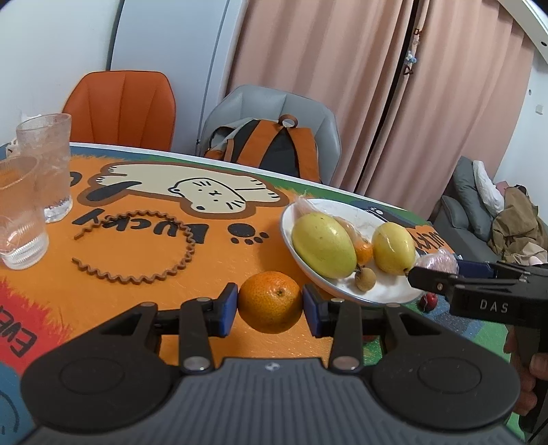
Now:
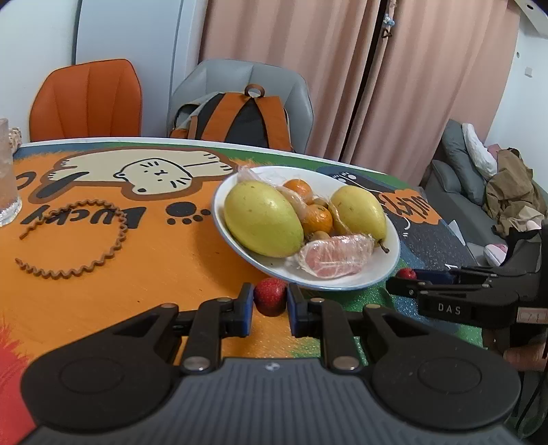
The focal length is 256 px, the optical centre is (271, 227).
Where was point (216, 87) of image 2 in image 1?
[250, 113]
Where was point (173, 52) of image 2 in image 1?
[209, 72]
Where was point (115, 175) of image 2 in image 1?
[170, 189]
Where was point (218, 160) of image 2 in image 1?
[264, 187]
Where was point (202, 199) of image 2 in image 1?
[259, 223]
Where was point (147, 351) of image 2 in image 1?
on the gripper
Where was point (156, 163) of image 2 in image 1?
[208, 183]
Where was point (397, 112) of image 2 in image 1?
[412, 147]
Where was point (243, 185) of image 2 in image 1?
[312, 215]
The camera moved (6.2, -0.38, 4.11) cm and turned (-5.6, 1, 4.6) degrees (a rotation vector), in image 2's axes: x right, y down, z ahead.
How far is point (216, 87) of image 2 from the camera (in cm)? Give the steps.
Same point in image 1: (250, 113)
Lens distortion: too large to triangulate
Estimated depth ≈ 74.8 cm
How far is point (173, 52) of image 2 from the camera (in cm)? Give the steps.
Same point in image 1: (209, 72)
Lens distortion: too large to triangulate
Estimated depth ≈ 78.6 cm
